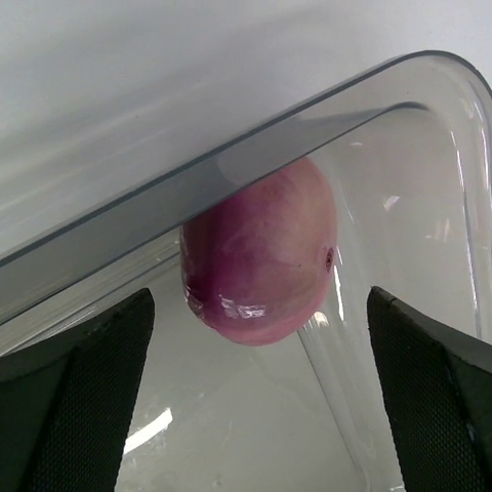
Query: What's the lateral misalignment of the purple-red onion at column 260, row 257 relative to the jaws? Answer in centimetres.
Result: 0.2 to the right
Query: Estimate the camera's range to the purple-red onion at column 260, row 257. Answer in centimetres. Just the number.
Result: 13.1
